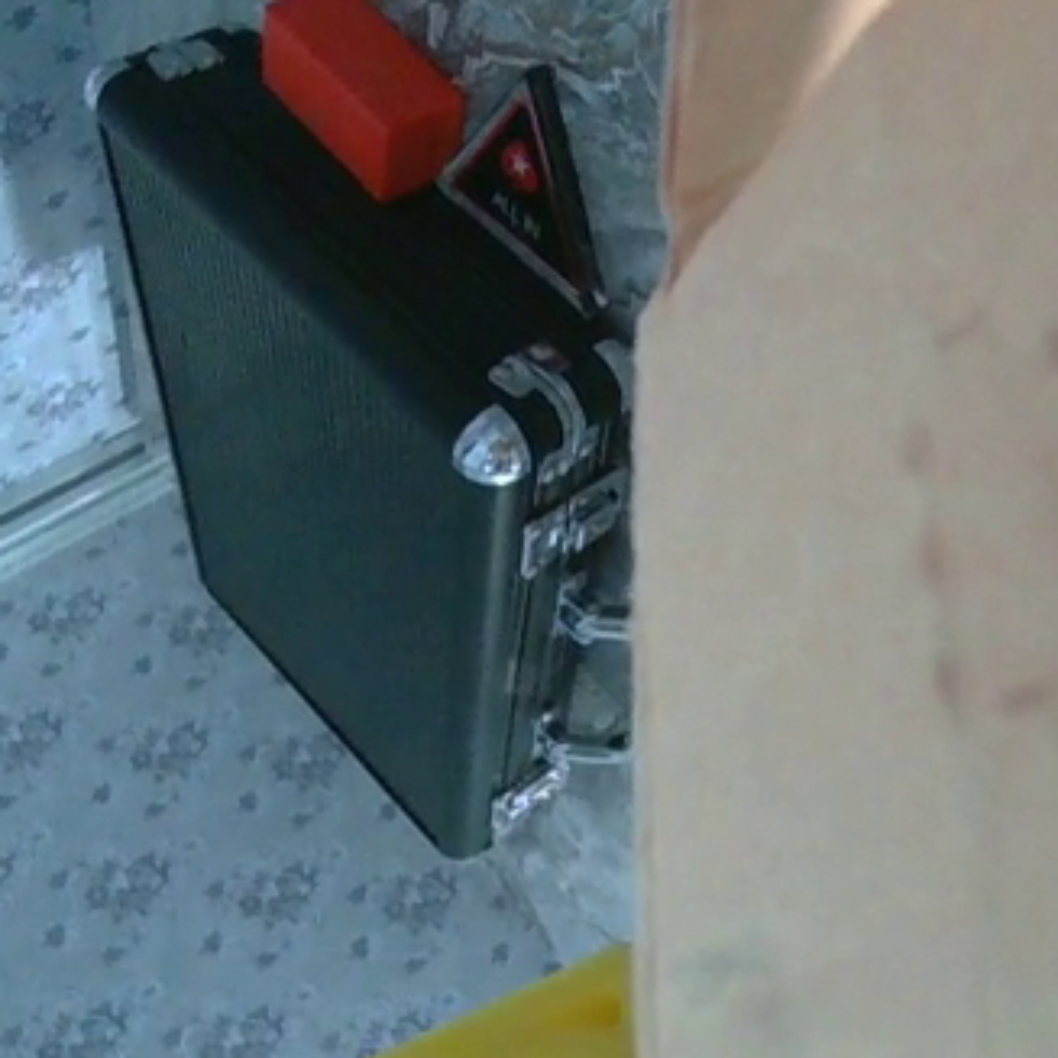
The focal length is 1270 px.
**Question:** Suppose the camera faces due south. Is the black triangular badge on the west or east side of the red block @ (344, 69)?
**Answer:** West.

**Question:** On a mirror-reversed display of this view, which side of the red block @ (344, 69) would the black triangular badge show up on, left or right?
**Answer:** Left.

